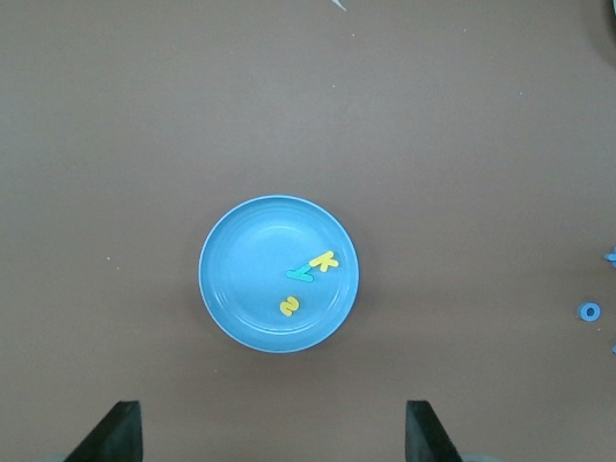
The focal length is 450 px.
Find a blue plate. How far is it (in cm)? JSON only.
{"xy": [268, 236], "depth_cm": 56.7}
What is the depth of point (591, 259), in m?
0.571
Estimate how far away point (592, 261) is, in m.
0.571
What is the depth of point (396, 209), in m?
0.567
